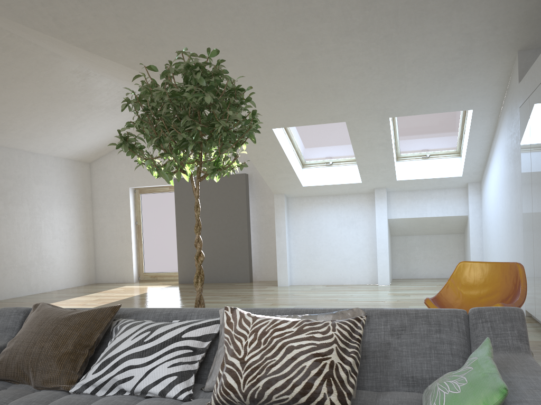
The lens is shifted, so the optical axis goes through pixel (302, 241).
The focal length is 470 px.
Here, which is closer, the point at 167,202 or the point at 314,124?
the point at 314,124

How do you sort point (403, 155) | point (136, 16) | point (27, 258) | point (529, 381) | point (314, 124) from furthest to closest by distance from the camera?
point (27, 258)
point (403, 155)
point (314, 124)
point (136, 16)
point (529, 381)

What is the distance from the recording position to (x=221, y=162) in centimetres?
250

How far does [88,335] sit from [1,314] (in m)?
0.68

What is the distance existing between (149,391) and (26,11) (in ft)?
15.7

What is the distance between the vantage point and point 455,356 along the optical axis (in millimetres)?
1802

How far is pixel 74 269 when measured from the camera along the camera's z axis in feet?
33.4

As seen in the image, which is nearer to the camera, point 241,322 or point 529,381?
point 529,381

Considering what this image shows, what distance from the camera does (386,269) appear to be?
325 inches

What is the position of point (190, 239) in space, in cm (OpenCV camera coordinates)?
(-236, -5, 989)

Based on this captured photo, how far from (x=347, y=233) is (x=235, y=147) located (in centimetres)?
606

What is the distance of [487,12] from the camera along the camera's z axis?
14.9 ft

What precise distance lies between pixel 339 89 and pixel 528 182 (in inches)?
96.1

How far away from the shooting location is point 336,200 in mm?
8586

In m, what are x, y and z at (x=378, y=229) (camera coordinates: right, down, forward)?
(1.32, -0.22, 8.26)

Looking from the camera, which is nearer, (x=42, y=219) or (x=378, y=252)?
(x=378, y=252)

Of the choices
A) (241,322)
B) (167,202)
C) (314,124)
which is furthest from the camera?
(167,202)

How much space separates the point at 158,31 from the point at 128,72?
127 centimetres

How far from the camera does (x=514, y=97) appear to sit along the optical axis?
525 cm

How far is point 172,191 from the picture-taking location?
10.5 meters

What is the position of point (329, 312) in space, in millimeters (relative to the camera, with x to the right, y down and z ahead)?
(109, 288, 1895)

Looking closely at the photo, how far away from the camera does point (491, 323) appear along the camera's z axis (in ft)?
5.94

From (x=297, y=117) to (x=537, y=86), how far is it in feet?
9.98
